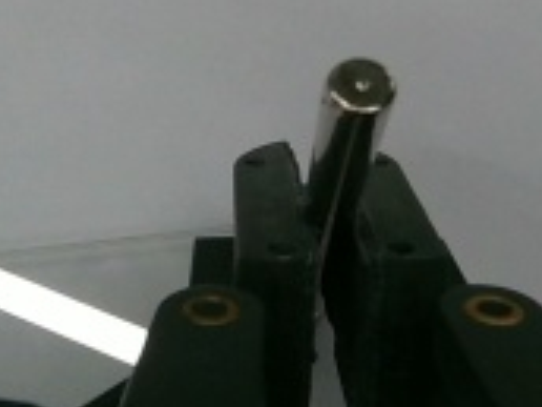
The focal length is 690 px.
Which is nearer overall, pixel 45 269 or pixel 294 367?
pixel 294 367

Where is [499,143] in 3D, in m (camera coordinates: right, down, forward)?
(0.044, -0.012, 0.134)

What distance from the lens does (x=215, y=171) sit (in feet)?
0.422

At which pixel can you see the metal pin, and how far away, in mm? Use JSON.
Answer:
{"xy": [351, 118], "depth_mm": 73}

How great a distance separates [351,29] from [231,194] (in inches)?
1.78

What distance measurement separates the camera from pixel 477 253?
125mm

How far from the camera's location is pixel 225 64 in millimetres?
138

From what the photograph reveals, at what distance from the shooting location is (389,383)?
79 mm

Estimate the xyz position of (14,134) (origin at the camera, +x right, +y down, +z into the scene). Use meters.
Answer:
(-0.049, -0.013, 0.129)

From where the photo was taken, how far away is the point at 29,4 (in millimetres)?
141

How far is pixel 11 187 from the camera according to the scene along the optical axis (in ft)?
0.411

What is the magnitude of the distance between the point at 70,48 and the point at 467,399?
10.6 centimetres

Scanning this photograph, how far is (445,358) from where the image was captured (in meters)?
0.070

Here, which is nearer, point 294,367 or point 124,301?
point 294,367

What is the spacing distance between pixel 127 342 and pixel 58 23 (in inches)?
2.69

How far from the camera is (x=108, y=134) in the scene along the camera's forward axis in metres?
0.131

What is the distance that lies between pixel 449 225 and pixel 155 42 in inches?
2.70
